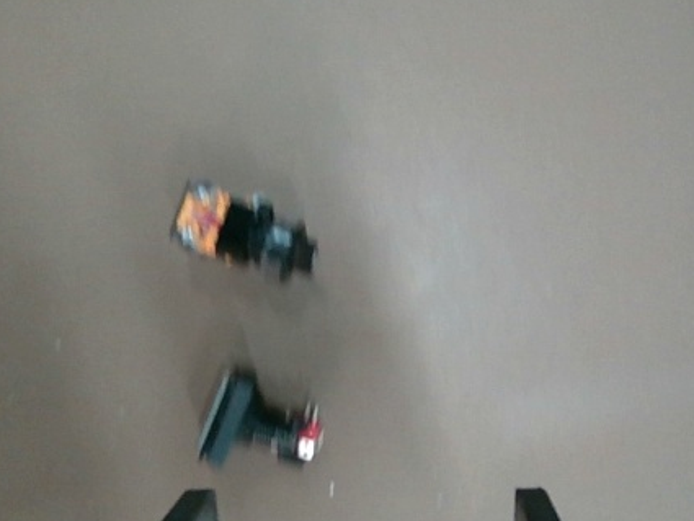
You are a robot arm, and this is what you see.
distance camera to the surface at <40, 463> = 38 cm
depth to the surface at <149, 59> = 38 cm
the surface at <418, 120> / the surface at <395, 391> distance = 16 cm
